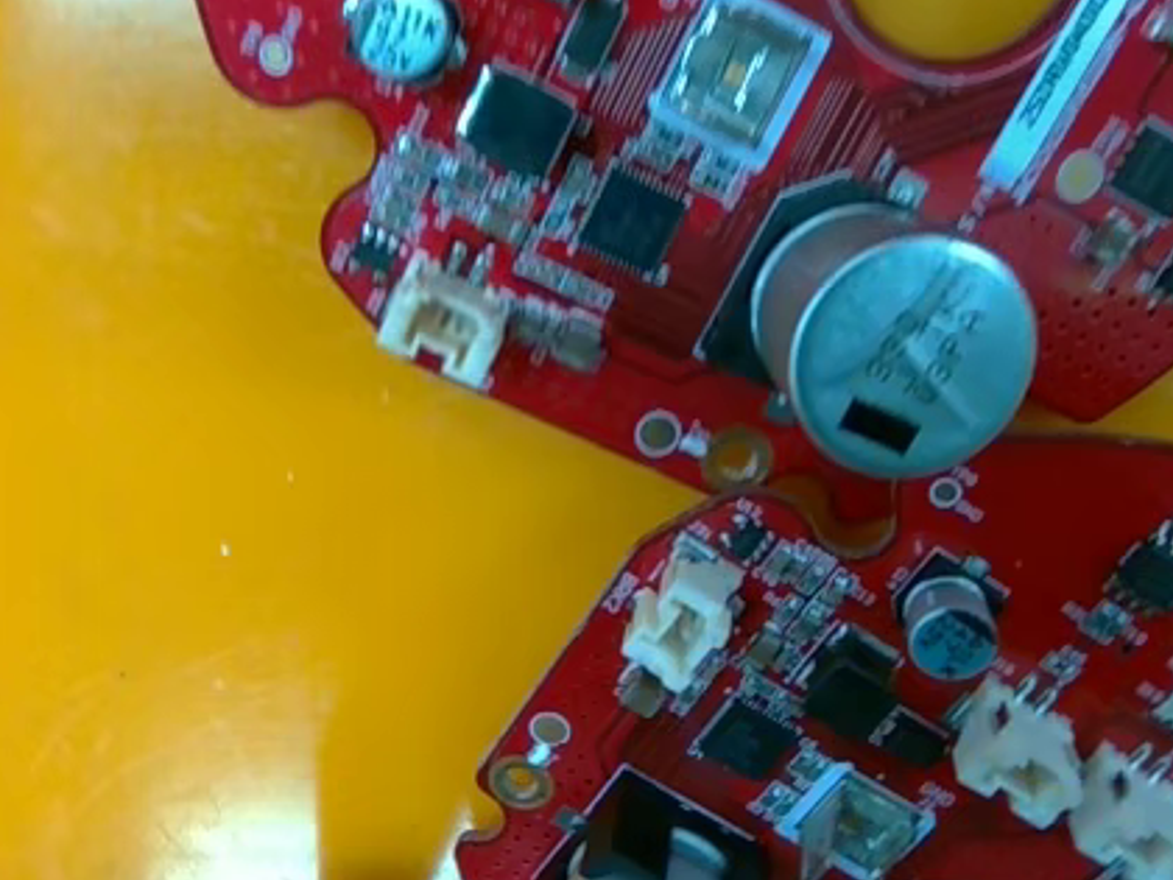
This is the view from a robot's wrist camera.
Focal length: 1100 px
- Picture-wise, does getting the capacitor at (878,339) to the red circuit board at (1051,537) require moving it down or up?
- Down
- Is the capacitor narrow enough to grasp if the fingers open to 3cm? Yes or no?
- Yes
- Which way, right or left, should the red circuit board at (1051,537) be shifted to be centred horizontally in the image?
- Left
